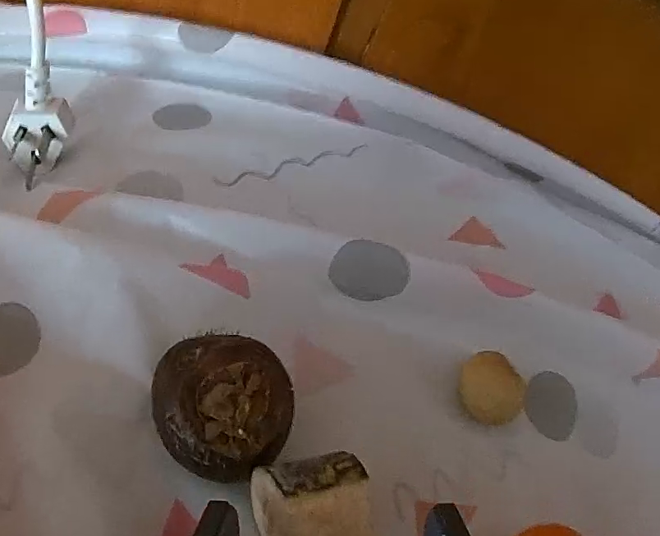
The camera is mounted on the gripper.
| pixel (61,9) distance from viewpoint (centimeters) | 24 |
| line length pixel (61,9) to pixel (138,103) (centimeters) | 9 |
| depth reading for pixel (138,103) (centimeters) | 25 |
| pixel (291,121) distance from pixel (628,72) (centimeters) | 22 |
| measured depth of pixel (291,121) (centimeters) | 27 |
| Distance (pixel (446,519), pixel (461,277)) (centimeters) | 11 |
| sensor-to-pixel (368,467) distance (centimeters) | 15 |
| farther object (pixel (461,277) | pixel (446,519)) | pixel (461,277) |
